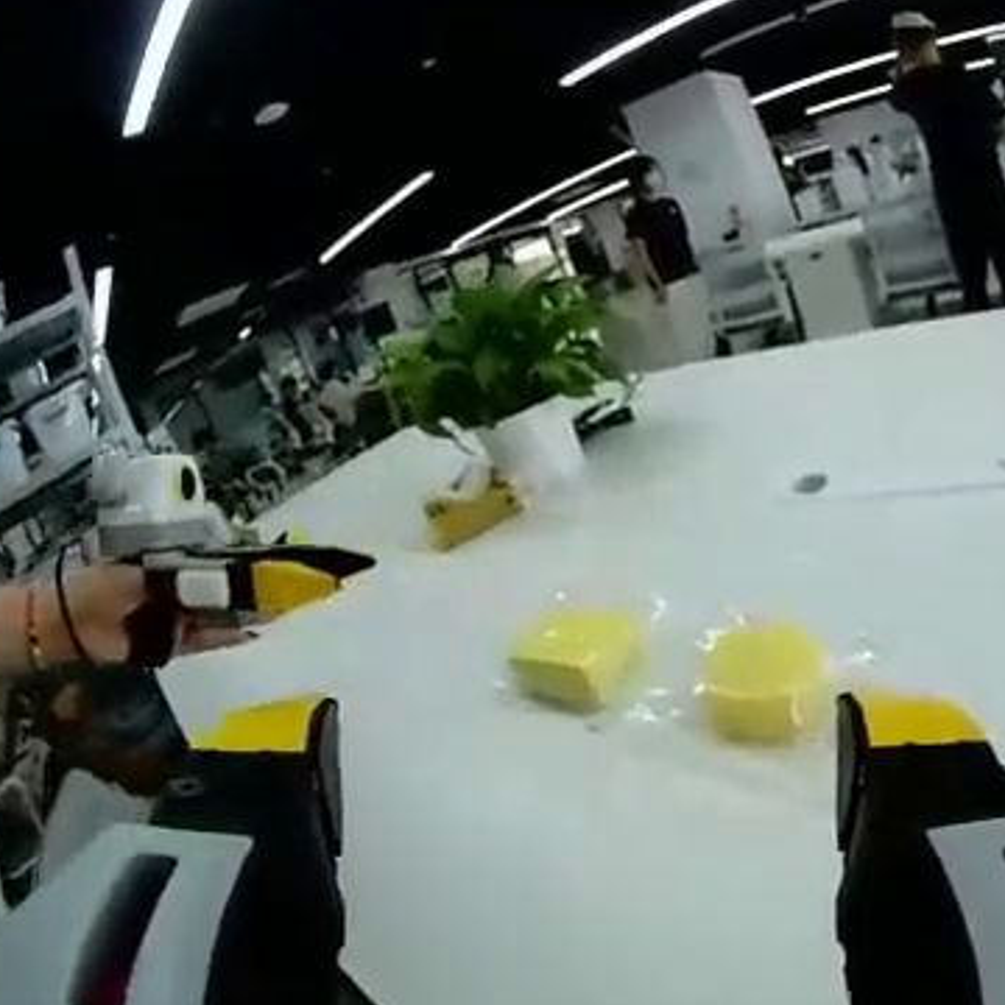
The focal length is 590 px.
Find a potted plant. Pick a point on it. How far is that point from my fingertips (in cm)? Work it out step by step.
Where the fingertips would meet: pixel (636, 684), depth ≈ 12.8 cm
Potted plant: pixel (512, 350), depth ≈ 83.3 cm
Ahead = object depth − fingertip depth = 83.3 − 12.8 = 70.5 cm
Right of the fingertips ≈ -11.8 cm
Down from the fingertips ≈ -19.0 cm
Total distance = √(ahead² + right² + down²) = √(70.5² + (-11.8)² + (-19.0)²) = 74.0 cm
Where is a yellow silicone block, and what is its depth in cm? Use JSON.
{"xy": [766, 690], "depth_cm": 31.5}
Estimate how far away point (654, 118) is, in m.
5.204
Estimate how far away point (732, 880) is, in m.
0.235
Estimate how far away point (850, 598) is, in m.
0.410
